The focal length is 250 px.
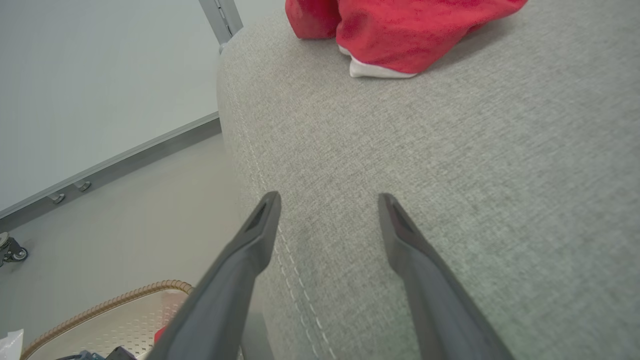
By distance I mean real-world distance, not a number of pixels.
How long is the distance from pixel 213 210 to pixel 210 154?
0.704 ft

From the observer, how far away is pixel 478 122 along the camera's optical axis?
113mm

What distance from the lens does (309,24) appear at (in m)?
0.19

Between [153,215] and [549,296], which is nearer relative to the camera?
[549,296]

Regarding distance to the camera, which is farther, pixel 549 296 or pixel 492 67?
pixel 492 67

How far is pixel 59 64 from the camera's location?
0.51 m

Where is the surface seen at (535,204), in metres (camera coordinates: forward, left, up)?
(0.087, -0.079, -0.009)

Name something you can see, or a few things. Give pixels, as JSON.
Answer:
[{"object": "caster", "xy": [12, 250]}]

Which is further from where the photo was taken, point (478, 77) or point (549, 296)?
point (478, 77)

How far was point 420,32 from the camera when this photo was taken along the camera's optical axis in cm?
12.7

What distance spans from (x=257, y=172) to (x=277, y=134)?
2.9 centimetres

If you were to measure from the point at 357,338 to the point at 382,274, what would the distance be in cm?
2.5

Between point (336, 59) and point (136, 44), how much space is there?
0.61m

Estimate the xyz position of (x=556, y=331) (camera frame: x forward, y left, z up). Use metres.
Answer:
(0.069, -0.071, -0.045)

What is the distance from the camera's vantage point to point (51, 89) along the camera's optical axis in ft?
1.74

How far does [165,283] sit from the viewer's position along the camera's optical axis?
12.93 inches

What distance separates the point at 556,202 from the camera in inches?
3.34

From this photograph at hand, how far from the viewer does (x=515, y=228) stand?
8.5cm
